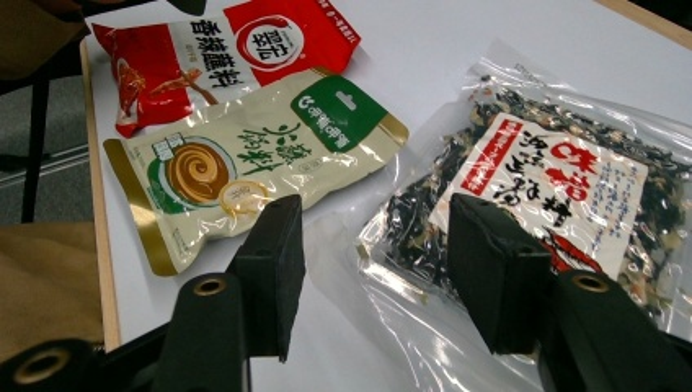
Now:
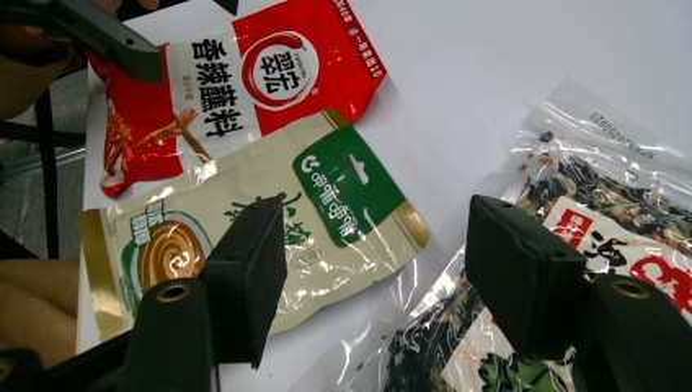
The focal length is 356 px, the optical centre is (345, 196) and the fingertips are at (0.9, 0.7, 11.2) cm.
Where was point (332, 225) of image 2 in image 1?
[329, 141]
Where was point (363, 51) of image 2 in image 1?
[340, 26]
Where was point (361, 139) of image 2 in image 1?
[347, 80]
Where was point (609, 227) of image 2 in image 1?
[534, 128]
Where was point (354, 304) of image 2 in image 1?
[355, 189]
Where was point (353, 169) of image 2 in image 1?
[342, 101]
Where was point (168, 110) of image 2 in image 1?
[176, 68]
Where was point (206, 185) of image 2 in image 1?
[217, 120]
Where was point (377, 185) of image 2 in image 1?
[364, 108]
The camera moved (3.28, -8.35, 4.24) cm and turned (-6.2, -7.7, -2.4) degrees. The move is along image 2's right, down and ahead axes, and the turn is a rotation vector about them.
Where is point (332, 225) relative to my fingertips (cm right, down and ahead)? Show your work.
Match in image 1: (329, 141)
Lens distortion: small
With the camera's turn undone = (329, 141) rotated by (6.2, 7.7, 2.4) degrees = (380, 101)
Parallax in y = 101 - 225 = -124 px
Pixels from centre = 101 - 196 = -95 px
Depth = (focal length * move down - pixels from centre * move ahead) / parallax = (356 * (-8.35) - (-95) * 4.24) / (-124) = (-2972.6 - (-402.8)) / (-124) = -2569.8 / (-124) = 20.7 cm
Right of the camera = (x - centre x) * depth / focal length = (332 - 345) * 20.7 / 356 = -0.8 cm
Down from the camera = (y - centre y) * depth / focal length = (225 - 196) * 20.7 / 356 = 1.7 cm
From the fingertips = (right, down, depth) - fingertips = (-0.8, 1.7, 20.7) - (0.9, 0.7, 11.2) = (-1.7, 1.0, 9.5) cm
Between the fingers? no
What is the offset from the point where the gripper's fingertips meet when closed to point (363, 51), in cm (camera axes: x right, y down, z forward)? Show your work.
Match in image 1: (340, 26)
Lens distortion: small
With the camera's turn undone = (340, 26) rotated by (6.2, 7.7, 2.4) degrees = (398, -25)
Parallax in y = -25 - 51 = -76 px
Pixels from centre = -25 - 196 = -221 px
Depth = (focal length * move down - pixels from centre * move ahead) / parallax = (356 * (-8.35) - (-221) * 4.24) / (-76) = (-2972.6 - (-937.04)) / (-76) = -2035.56 / (-76) = 26.8 cm
Right of the camera = (x - centre x) * depth / focal length = (363 - 345) * 26.8 / 356 = 1.4 cm
Down from the camera = (y - centre y) * depth / focal length = (51 - 196) * 26.8 / 356 = -10.9 cm
From the fingertips = (right, down, depth) - fingertips = (1.4, -10.9, 26.8) - (0.9, 0.7, 11.2) = (0.5, -11.6, 15.6) cm
Between the fingers? no
